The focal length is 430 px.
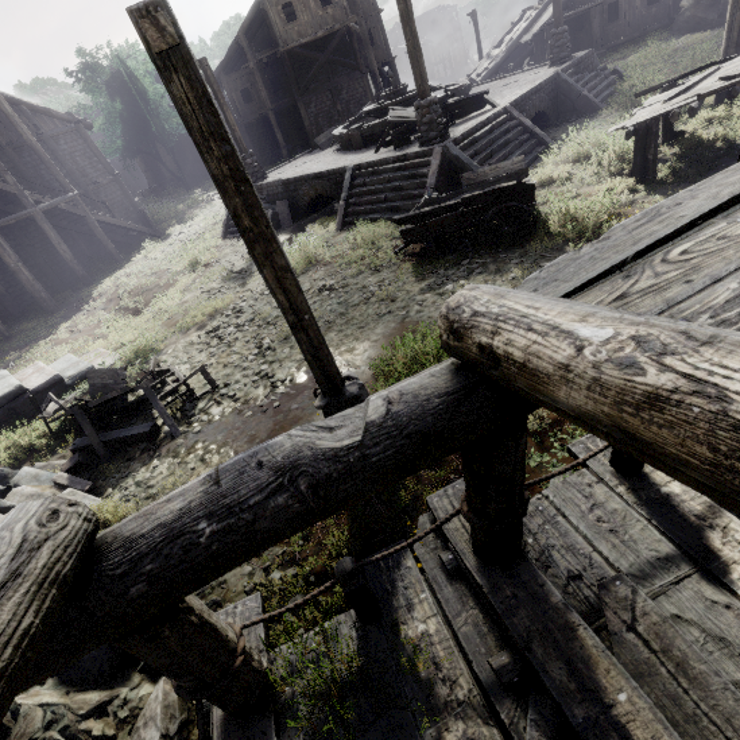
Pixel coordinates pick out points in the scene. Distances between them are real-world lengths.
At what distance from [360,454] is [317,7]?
34466mm

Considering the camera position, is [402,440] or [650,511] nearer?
[402,440]

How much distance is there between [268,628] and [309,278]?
946 cm

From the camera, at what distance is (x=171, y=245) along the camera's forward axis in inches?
907

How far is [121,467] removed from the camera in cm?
759

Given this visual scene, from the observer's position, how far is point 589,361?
1.29m

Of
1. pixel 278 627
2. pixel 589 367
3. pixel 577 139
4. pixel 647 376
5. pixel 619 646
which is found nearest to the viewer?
pixel 647 376

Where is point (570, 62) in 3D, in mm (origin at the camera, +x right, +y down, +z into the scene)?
(7924, -12075, 17254)

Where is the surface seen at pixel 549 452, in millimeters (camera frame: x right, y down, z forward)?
(2047, 947, 4859)

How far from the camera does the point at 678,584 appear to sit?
124 inches

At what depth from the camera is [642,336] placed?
1.19 m

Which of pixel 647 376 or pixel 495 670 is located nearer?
pixel 647 376

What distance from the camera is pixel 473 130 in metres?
13.3

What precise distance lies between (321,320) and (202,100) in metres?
6.35

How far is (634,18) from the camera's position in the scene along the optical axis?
2618 centimetres

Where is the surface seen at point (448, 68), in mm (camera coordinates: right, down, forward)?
(12874, -49406, 72198)

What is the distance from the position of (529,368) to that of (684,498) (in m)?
3.13

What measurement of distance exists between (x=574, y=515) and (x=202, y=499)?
3.28 metres

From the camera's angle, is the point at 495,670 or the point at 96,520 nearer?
the point at 96,520

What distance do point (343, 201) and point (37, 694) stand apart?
14.3 m

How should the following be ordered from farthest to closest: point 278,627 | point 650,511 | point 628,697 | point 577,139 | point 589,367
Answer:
point 577,139, point 278,627, point 650,511, point 628,697, point 589,367

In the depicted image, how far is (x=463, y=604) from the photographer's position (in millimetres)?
3672

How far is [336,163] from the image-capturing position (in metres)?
17.0
